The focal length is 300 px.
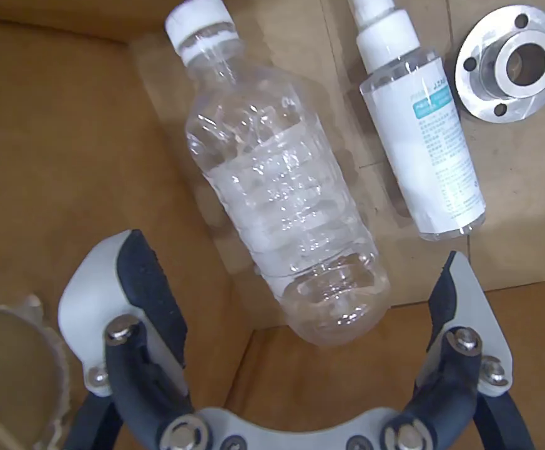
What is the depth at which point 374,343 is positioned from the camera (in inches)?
7.57

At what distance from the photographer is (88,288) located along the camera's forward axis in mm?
90

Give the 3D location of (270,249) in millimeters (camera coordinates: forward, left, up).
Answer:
(153, 1, -12)

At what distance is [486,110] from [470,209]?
55 millimetres

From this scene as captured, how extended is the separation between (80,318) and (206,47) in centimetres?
12.6

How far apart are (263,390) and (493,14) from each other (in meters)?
0.25

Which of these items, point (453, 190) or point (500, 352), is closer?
point (500, 352)

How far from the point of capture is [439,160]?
0.460 feet

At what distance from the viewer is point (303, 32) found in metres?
0.17

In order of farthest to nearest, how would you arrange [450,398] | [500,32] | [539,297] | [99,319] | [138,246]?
[539,297] → [500,32] → [138,246] → [99,319] → [450,398]

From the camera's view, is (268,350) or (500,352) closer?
(500,352)

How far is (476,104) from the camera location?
0.491 ft

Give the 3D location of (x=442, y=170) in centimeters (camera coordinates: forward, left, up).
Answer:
(14.1, -8.4, 2.7)

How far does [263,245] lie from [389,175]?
0.312ft

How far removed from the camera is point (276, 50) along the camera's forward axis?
0.568 ft

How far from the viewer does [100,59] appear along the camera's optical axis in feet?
0.57

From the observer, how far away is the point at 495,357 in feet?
0.24

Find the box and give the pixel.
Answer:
[37, 125]
